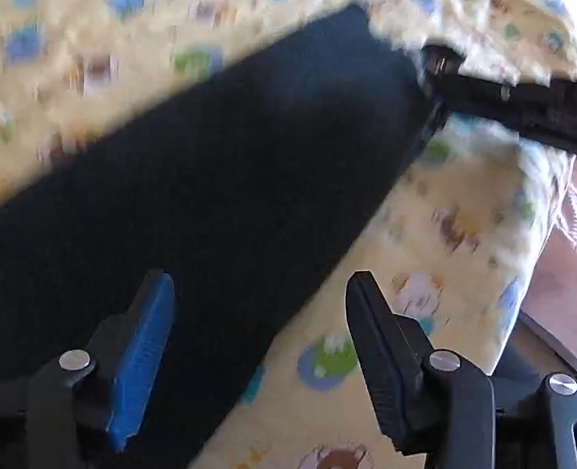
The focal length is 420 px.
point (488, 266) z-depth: 206 millimetres
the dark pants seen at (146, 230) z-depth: 168 millimetres
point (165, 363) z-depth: 151 millimetres
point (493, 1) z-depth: 343 millimetres
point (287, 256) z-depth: 179 millimetres
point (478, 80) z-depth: 198 millimetres
